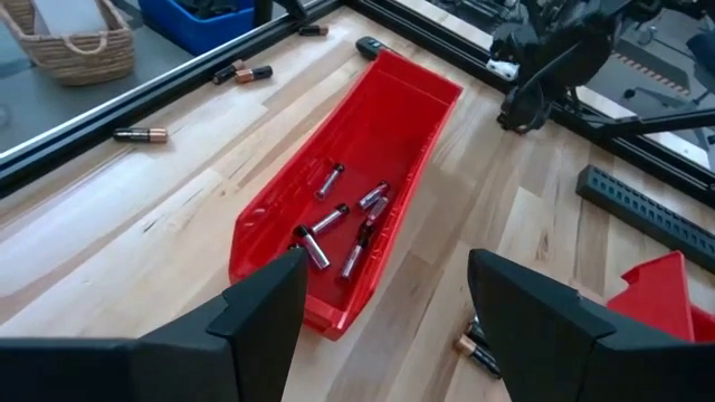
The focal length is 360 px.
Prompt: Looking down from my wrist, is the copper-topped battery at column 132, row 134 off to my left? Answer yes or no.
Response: Yes.

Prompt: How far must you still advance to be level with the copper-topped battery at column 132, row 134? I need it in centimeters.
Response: I'd say 27.2 cm.

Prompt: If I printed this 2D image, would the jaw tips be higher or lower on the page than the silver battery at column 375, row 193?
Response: In the 2D image, the jaw tips appear lower than the silver battery at column 375, row 193.

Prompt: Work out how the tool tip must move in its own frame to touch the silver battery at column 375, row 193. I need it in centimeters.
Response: Move 0.6 cm to the right, 6.9 cm down and 27.9 cm forward.

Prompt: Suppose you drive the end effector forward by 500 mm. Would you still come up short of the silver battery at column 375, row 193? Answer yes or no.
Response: No.

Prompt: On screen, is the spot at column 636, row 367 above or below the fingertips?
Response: In the photo, the spot at column 636, row 367 is below the fingertips.

